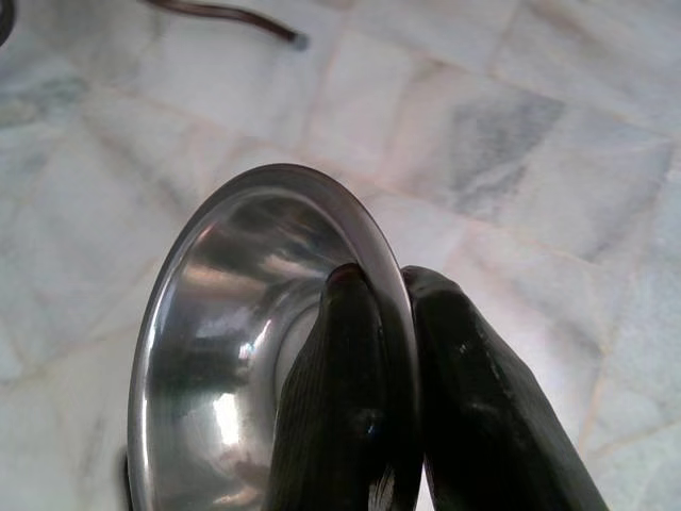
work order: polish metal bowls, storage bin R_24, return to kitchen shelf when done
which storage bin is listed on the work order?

R_24

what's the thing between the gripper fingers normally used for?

it's a bowl, normally used for holding or serving food.

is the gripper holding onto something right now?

yes, it is

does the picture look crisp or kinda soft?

kinda soft and a bit grainy

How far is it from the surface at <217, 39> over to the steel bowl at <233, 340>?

Around 32.4 inches.

